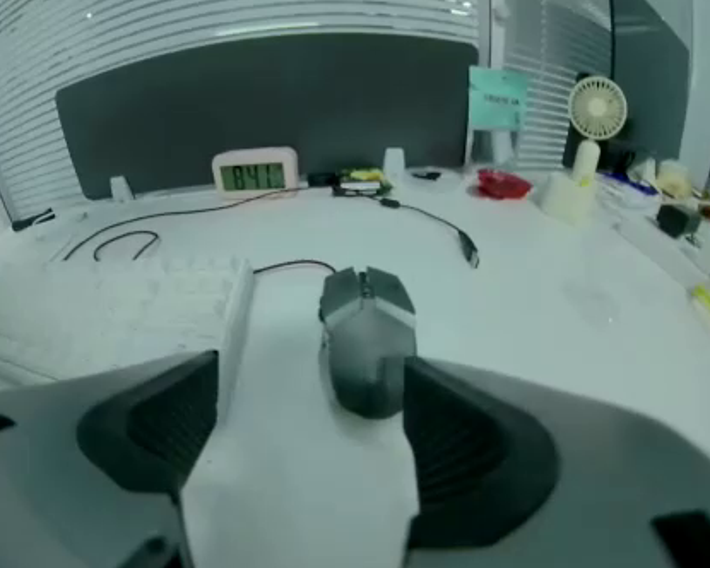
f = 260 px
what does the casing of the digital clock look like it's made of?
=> it looks like it's made of plastic.
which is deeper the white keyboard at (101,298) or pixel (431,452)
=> the white keyboard at (101,298)
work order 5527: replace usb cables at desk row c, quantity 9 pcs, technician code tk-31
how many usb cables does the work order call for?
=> it calls for 9 pcs.
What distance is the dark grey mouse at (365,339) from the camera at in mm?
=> 148 mm
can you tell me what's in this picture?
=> a gripper is reaching toward a dark computer mouse on a white desk, with a white keyboard to the left and a digital clock, cables, a small fan and some clutter further back.
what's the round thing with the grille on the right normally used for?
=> blowing air to cool someone down
